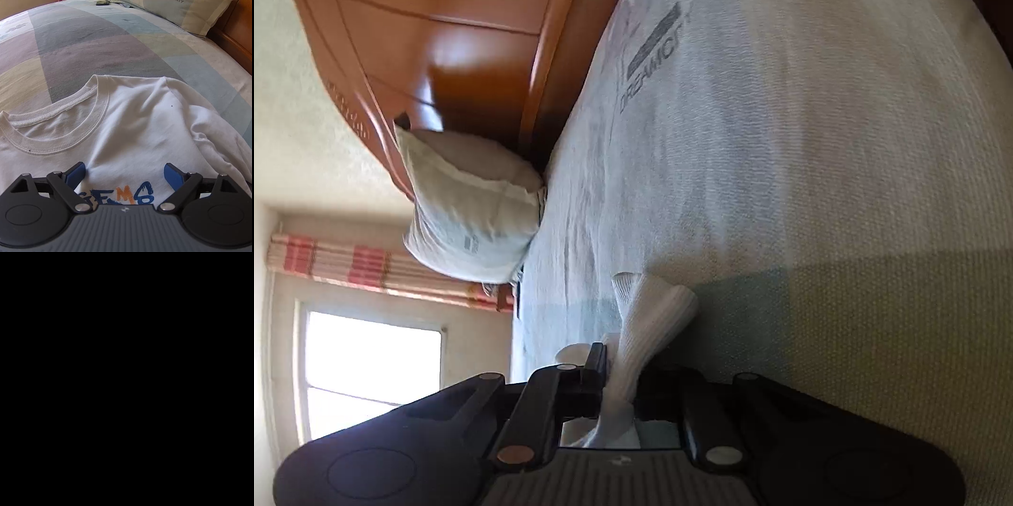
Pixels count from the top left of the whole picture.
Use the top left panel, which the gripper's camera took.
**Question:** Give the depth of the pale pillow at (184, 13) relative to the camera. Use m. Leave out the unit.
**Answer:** 0.437

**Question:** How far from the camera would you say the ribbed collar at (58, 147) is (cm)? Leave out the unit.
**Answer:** 15.5

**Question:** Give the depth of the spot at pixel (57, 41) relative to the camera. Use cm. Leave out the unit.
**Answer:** 28.5

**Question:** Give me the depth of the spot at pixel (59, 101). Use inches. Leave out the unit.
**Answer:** 7.4

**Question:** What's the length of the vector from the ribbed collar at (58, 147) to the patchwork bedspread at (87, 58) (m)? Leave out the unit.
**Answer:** 0.183

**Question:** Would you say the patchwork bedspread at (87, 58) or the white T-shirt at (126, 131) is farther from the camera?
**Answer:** patchwork bedspread

